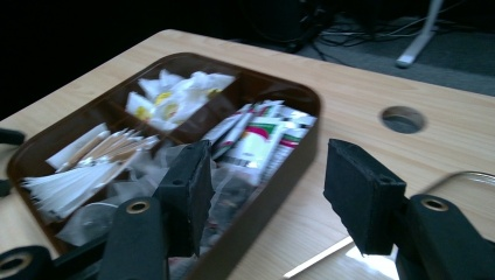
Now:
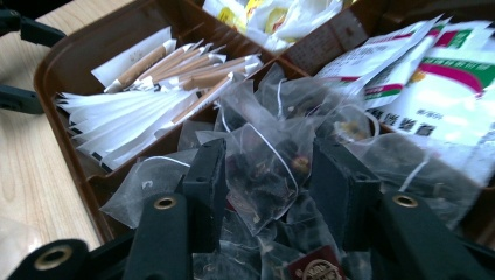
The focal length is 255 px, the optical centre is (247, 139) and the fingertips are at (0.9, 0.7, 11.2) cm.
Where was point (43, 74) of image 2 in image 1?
[12, 166]
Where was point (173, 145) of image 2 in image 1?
[103, 196]
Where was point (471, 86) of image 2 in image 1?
[264, 137]
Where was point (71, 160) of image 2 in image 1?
[35, 217]
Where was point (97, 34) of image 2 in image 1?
[51, 134]
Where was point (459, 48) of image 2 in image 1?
[265, 116]
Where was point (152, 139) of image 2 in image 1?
[90, 195]
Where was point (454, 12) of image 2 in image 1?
[277, 93]
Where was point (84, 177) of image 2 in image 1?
[44, 223]
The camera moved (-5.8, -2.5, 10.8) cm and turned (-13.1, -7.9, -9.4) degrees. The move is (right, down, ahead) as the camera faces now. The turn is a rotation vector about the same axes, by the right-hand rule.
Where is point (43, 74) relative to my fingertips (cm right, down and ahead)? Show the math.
In image 1: (12, 166)
Lens distortion: small
Corrected for the turn = (12, 166) rotated by (13.1, 7.9, 9.4) degrees = (70, 75)
Disparity in x = 70 - 43 = 27 px
Pixels from centre = 70 - 247 = -177 px
Depth = (focal length * move right - pixels from centre * move ahead) / disparity = (255 * (-5.8) - (-177) * 10.8) / 27 = (-1479 - (-1911.6)) / 27 = 432.6 / 27 = 16.0 cm
Right of the camera ~ -12.9 cm
Down from the camera ~ -4.2 cm
Offset = (right, down, depth) - fingertips = (-12.9, -4.2, 16.0) - (0.9, 0.7, 11.2) = (-13.8, -4.9, 4.8) cm
If I closed now, would that point be between the fingertips? no
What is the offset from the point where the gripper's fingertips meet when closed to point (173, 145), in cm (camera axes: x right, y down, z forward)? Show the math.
In image 1: (103, 196)
Lens distortion: small
Corrected for the turn = (103, 196) rotated by (13.1, 7.9, 9.4) degrees = (146, 116)
Disparity in y = 116 - 145 = -29 px
Pixels from centre = 116 - 139 = -23 px
Depth = (focal length * move down - pixels from centre * move ahead) / disparity = (255 * (-2.5) - (-23) * 10.8) / (-29) = (-637.5 - (-248.4)) / (-29) = -389.1 / (-29) = 13.4 cm
Right of the camera = (x - centre x) * depth / focal length = (173 - 247) * 13.4 / 255 = -3.9 cm
Down from the camera = (y - centre y) * depth / focal length = (145 - 139) * 13.4 / 255 = 0.3 cm
Offset = (right, down, depth) - fingertips = (-3.9, 0.3, 13.4) - (0.9, 0.7, 11.2) = (-4.8, -0.4, 2.2) cm
If I closed now, would that point be between the fingertips? no
